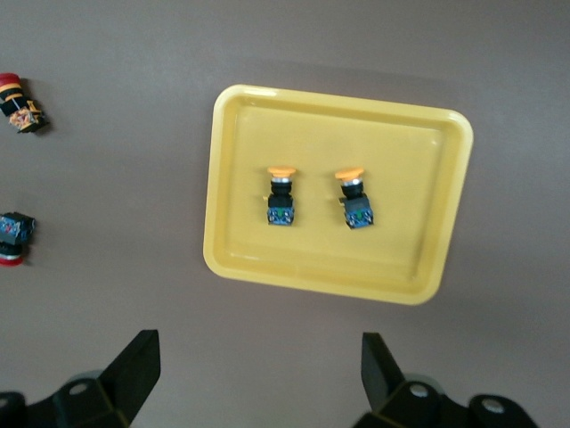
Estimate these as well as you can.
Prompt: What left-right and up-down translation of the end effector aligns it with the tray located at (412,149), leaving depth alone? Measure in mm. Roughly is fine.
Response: right: 183 / up: 113

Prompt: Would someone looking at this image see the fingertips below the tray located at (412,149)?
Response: yes

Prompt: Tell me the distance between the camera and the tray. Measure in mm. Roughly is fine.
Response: 463

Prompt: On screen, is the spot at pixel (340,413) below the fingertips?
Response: yes

